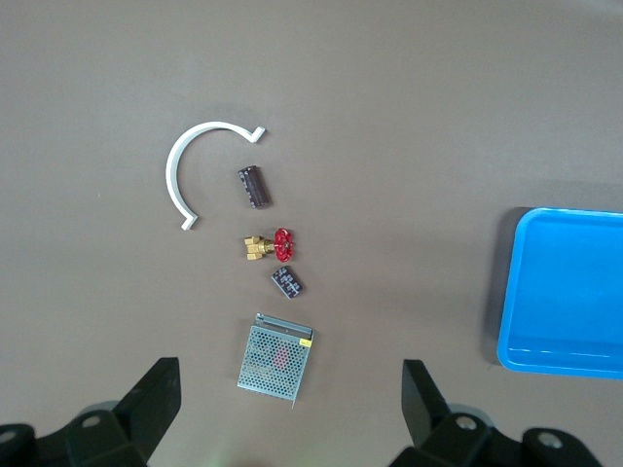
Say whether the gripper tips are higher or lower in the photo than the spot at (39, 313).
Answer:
lower
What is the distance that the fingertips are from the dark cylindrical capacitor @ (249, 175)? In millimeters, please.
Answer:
445 millimeters
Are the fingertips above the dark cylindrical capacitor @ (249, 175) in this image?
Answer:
no
